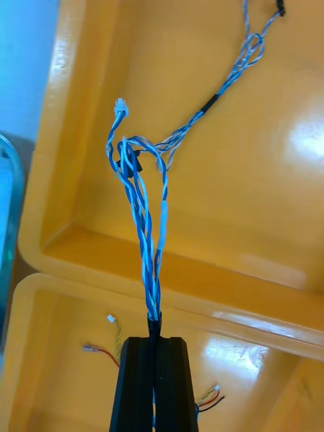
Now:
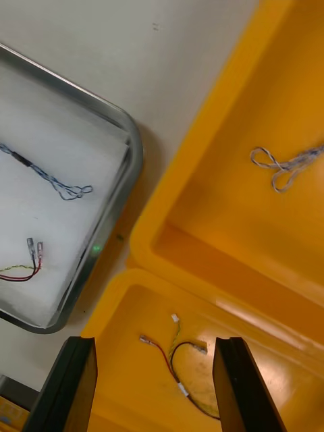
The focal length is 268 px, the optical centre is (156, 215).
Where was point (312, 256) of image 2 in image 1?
[216, 226]
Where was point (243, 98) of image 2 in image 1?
[104, 94]
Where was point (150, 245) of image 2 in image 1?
[40, 247]
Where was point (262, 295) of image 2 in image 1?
[170, 272]
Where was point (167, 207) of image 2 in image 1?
[40, 207]
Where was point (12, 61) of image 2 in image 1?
out of view
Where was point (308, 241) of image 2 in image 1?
[207, 212]
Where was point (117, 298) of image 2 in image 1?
[26, 308]
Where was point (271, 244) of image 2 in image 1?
[175, 222]
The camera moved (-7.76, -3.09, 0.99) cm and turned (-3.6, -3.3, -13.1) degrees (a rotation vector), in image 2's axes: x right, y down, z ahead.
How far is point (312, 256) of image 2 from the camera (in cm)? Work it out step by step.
Same point in image 1: (216, 226)
Lens distortion: small
Corrected for the turn = (216, 226) rotated by (3.6, 3.3, 13.1) degrees = (230, 225)
Disparity in x = 230 - 312 = -82 px
Pixels from centre = 230 - 156 = 74 px
Depth = (focal length * move right - pixels from centre * move ahead) / disparity = (268 * (-7.76) - 74 * 0.99) / (-82) = (-2079.68 - 73.26) / (-82) = -2152.94 / (-82) = 26.3 cm
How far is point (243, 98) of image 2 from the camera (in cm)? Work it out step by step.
Same point in image 1: (104, 94)
Lens distortion: small
Corrected for the turn = (104, 94) rotated by (3.6, 3.3, 13.1) degrees = (150, 67)
Disparity in x = 150 - 243 = -93 px
Pixels from centre = 150 - 156 = -6 px
Depth = (focal length * move right - pixels from centre * move ahead) / disparity = (268 * (-7.76) - (-6) * 0.99) / (-93) = (-2079.68 - (-5.94)) / (-93) = -2073.74 / (-93) = 22.3 cm
